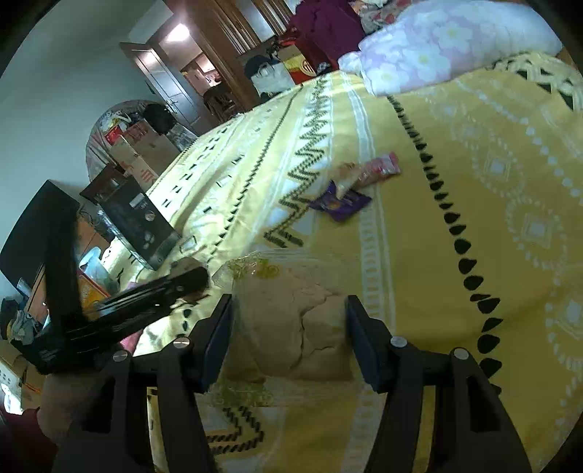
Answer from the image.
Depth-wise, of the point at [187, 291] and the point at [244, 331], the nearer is the point at [244, 331].
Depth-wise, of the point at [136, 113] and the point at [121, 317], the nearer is the point at [121, 317].
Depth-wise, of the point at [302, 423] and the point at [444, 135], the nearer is the point at [302, 423].
